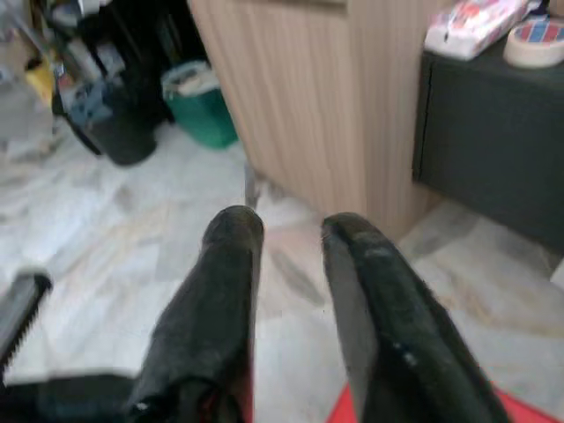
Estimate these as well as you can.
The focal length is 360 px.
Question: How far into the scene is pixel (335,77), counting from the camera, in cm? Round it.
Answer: approx. 64 centimeters

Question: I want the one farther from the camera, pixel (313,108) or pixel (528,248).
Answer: pixel (528,248)

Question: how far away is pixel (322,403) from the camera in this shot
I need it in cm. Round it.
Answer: approx. 82 centimeters

